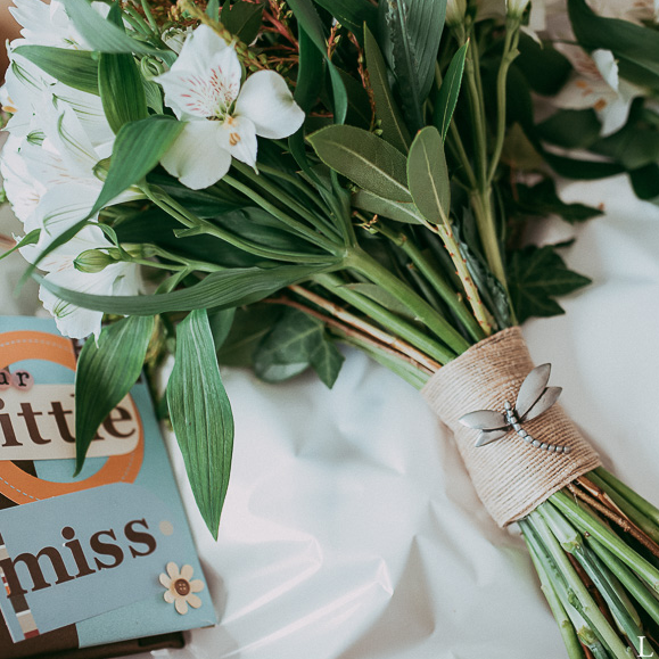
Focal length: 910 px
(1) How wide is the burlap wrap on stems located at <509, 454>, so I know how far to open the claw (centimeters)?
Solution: It measures about 4.8 cm.
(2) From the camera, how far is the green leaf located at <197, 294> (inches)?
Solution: About 14.6 in from the camera.
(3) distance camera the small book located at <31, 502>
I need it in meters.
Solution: The depth is 0.412 m.
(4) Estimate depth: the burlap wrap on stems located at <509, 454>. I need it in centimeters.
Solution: It's roughly 40.8 cm from the lens.
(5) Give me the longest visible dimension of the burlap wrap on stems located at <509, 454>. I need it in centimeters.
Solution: About 7.5 cm, I think.
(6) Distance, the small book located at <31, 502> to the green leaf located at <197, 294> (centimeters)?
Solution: 13.1 cm or so.
